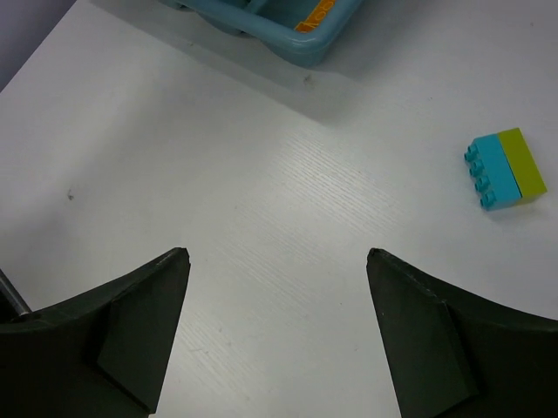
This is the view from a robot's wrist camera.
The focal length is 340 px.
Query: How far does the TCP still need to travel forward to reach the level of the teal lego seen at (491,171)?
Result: 139 mm.
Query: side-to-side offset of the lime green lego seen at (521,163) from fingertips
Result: Right 212 mm.
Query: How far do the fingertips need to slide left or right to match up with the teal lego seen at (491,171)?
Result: Right 188 mm.
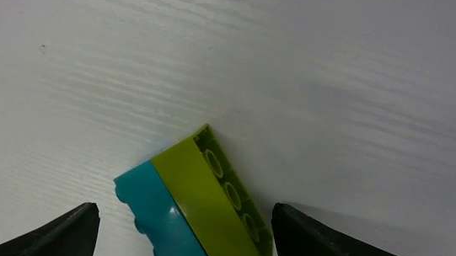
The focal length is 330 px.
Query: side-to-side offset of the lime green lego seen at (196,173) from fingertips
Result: Right 5 mm.
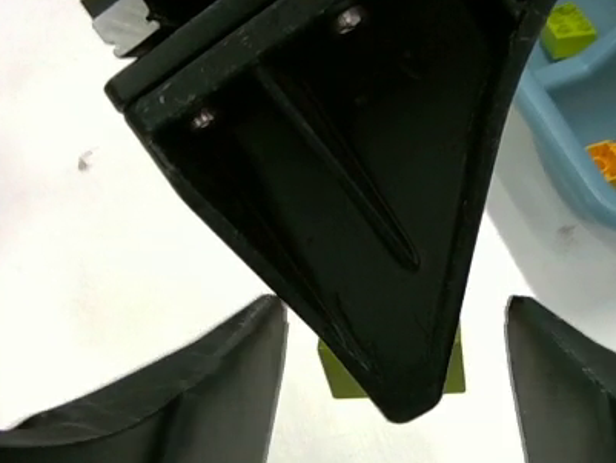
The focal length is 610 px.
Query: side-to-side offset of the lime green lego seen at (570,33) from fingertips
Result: Right 133 mm.
